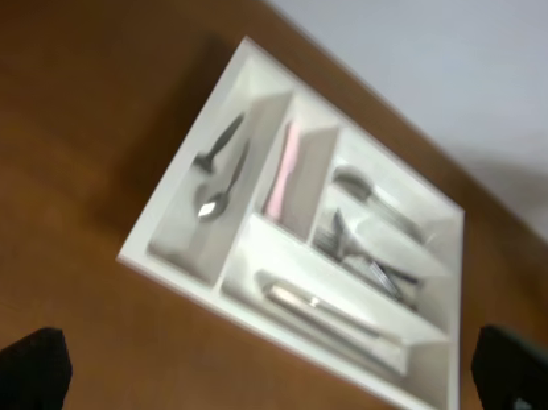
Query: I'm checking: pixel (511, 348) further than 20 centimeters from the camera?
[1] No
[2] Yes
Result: [1]
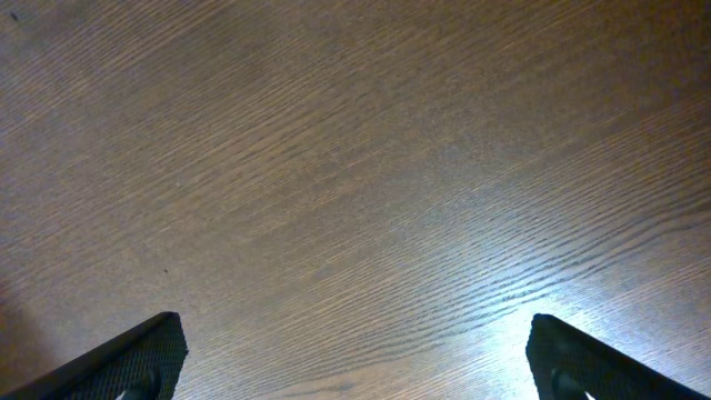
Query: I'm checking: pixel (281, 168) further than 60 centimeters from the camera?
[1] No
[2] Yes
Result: [1]
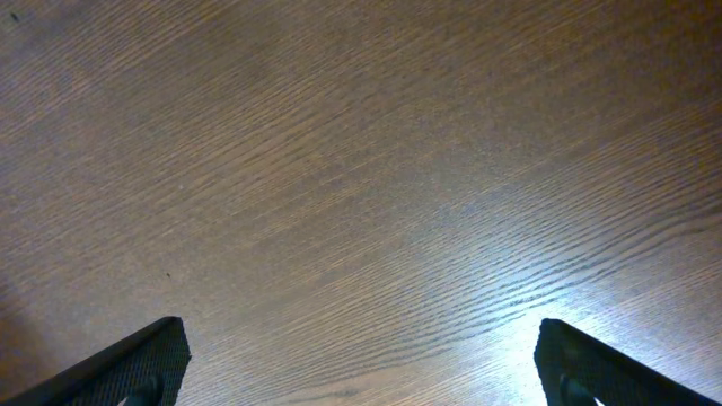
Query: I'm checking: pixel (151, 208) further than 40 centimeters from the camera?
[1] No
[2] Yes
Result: [1]
